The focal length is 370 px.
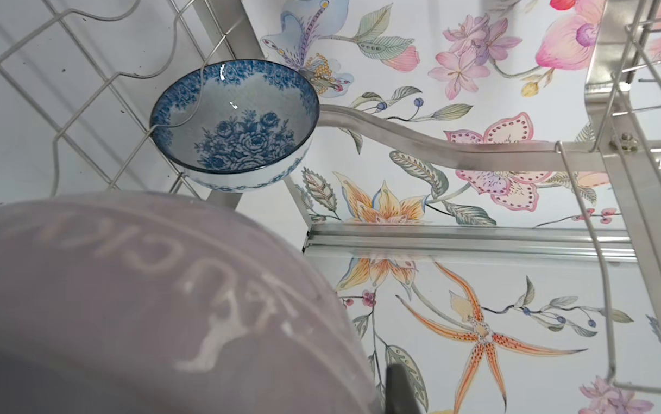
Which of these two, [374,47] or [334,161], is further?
[334,161]

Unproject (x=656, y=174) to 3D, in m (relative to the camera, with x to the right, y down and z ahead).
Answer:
(0.191, -0.018, 0.194)

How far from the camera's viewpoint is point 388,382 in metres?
0.086

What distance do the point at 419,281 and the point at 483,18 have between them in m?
0.375

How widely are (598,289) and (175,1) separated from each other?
0.601 m

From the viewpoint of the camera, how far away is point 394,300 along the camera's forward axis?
0.578 meters

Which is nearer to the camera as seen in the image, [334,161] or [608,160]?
[608,160]

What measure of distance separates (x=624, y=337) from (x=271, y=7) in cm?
58.2

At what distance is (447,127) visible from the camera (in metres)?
0.454

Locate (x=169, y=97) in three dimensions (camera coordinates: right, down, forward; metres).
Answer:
(-0.117, -0.077, 0.276)

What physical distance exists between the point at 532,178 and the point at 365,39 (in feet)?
0.948

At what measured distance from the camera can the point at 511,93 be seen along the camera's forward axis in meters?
0.396

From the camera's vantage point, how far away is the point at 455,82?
0.405 m

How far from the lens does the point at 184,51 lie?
27.8cm

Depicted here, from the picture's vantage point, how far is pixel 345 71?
0.435 metres

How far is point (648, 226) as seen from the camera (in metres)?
0.173

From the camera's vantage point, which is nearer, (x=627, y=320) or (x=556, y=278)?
(x=627, y=320)

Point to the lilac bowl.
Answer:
(84,346)
